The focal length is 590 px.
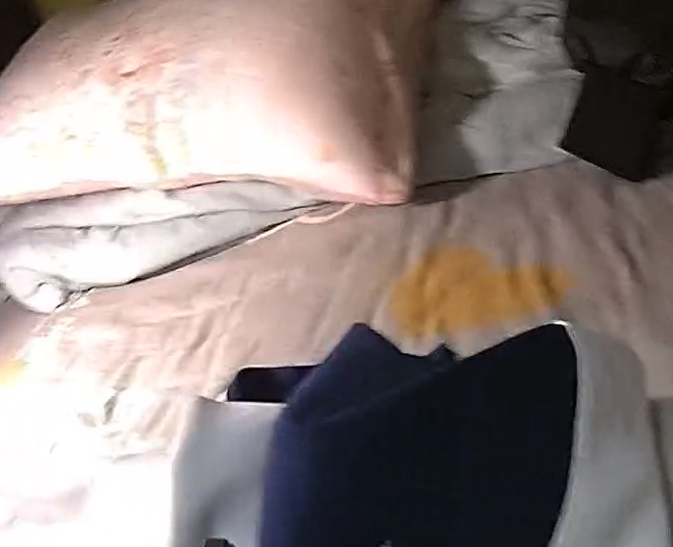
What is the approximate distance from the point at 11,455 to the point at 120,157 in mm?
364

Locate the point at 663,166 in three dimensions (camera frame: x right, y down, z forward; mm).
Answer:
(287, -109, 459)

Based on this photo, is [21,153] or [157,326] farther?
[21,153]

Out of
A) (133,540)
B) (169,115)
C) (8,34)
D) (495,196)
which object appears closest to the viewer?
(133,540)

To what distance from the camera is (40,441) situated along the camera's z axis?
0.456 metres

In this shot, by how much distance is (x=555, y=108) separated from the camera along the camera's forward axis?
1.843 feet

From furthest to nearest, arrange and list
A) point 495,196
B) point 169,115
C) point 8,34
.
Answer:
point 8,34 → point 169,115 → point 495,196

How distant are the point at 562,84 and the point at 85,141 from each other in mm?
541

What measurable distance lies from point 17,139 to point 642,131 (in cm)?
70.3

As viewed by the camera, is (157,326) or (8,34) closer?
(157,326)

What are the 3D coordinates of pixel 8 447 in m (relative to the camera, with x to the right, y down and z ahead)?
(-0.306, 0.149, 0.465)

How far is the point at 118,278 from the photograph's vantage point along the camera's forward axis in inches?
27.31

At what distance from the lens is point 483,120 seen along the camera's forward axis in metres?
0.591

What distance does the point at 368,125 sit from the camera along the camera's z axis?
0.555 meters

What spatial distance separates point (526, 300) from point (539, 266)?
0.044 meters

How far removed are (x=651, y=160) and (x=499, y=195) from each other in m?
0.146

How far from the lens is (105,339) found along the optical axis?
59.1cm

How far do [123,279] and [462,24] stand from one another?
1.689ft

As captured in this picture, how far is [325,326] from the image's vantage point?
43.4cm

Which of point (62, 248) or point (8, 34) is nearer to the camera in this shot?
point (62, 248)

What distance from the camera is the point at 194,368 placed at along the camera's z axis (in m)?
0.468

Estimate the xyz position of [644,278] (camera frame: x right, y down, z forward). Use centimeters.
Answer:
(19.8, -0.6, 34.3)

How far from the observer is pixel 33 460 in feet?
1.420
